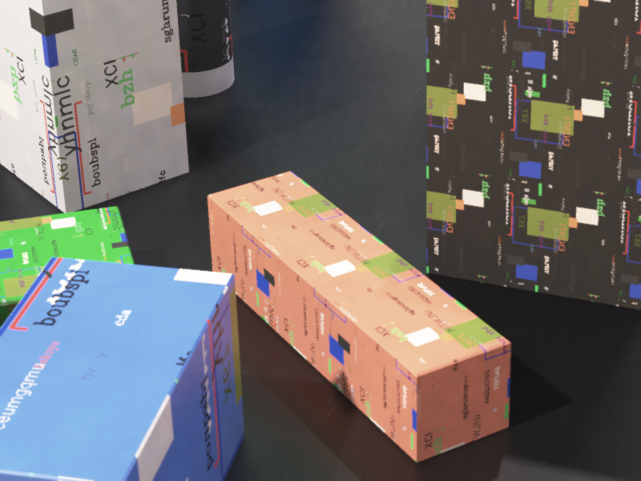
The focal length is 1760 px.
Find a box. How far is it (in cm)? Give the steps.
Position in the image: (362, 315)
Edge pixels: (310, 363), (405, 260)
Apparent span = sqrt((405 - 310)^2 + (363 - 260)^2) = 140 px
Actual span: about 5.8 cm
Depth = focal length * actual span / apparent span = 1760 * 5.8 / 140 = 72.9 cm
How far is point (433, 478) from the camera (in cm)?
66.3
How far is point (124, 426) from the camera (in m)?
0.570
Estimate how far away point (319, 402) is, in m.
0.709
